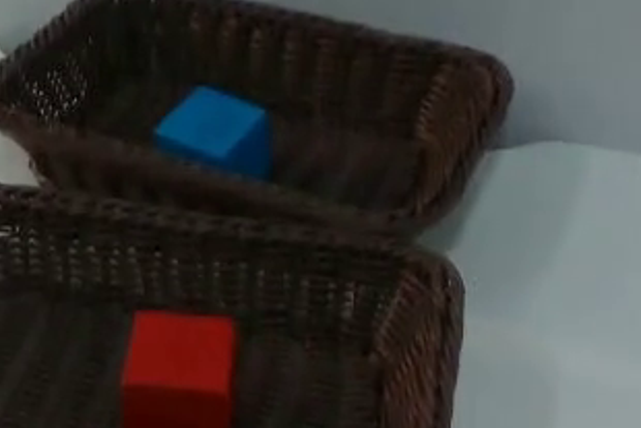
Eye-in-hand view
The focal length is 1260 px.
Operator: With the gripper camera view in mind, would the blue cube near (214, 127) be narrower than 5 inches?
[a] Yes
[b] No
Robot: a
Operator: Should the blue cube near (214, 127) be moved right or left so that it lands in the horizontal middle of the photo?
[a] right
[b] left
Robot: a
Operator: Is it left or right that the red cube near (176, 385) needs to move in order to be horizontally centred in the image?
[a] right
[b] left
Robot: a
